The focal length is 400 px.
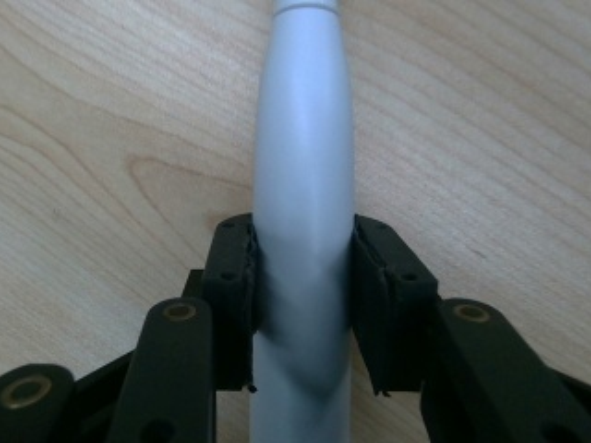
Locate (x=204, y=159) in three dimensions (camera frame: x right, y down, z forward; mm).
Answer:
(-26, -17, 111)

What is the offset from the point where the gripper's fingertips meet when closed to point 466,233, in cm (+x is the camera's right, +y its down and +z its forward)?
(4.6, -0.5, 0.1)

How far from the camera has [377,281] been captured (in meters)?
0.077

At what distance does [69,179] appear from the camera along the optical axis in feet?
0.361

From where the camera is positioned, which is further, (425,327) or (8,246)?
(8,246)

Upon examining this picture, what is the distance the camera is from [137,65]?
0.357 feet

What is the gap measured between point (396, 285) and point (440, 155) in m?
0.053

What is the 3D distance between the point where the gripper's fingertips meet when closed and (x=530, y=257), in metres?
0.064

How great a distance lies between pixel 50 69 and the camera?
10.8 cm

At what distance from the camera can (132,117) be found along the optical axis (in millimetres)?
110

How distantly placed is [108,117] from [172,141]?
0.020m

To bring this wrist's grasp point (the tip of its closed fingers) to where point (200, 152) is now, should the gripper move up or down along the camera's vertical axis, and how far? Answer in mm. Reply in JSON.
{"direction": "up", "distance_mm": 28}

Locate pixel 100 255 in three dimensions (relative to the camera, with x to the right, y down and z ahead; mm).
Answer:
(-56, 10, 111)

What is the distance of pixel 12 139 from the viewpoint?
10.9 cm

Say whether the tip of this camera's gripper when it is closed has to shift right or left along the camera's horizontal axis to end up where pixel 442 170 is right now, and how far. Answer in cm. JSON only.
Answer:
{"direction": "right", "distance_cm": 4.0}

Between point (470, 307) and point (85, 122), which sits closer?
point (470, 307)

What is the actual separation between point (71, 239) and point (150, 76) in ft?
0.170

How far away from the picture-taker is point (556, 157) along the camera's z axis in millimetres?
113

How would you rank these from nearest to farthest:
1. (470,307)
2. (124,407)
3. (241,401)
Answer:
(124,407)
(470,307)
(241,401)

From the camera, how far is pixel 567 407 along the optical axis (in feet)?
0.172

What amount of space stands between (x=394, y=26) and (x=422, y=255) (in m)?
0.063

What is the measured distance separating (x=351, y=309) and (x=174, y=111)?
71 millimetres

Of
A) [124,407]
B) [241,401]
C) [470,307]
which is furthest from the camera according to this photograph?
[241,401]

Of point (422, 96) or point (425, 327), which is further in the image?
point (422, 96)

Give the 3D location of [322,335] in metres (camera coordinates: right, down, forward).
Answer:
(0.005, 0.024, 0.085)

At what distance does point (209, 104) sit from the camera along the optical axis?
0.110 meters

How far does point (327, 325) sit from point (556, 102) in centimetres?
8.7
